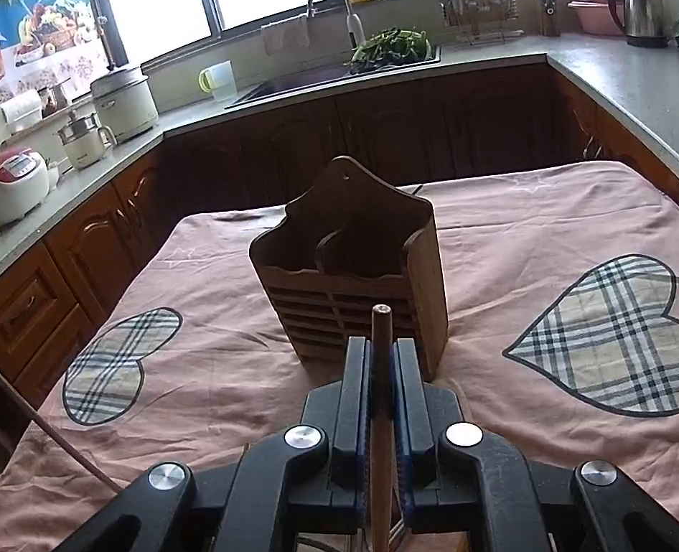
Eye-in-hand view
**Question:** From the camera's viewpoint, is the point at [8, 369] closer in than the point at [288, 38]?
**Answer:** yes

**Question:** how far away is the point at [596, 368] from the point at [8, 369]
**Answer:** 1.25 m

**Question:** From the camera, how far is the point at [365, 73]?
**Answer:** 1.37 m

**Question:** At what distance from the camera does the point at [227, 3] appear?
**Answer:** 1.92 m

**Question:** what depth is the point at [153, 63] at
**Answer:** 2.08 m

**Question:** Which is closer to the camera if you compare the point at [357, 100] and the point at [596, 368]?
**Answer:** the point at [596, 368]

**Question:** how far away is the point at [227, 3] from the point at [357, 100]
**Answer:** 1.19 m

